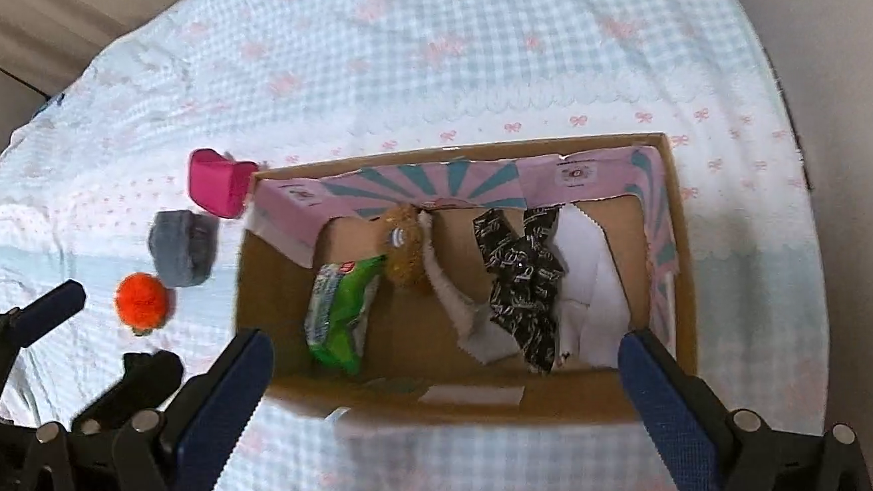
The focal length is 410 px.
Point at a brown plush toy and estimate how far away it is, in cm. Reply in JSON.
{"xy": [406, 251], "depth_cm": 29.0}
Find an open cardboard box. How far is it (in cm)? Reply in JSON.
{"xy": [256, 294], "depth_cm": 27.7}
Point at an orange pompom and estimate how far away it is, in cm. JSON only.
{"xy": [141, 301], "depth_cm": 36.4}
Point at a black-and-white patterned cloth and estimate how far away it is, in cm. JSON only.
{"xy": [522, 281], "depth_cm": 27.6}
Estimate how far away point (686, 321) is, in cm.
17.4
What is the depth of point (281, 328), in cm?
29.3
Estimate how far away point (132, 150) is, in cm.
51.4
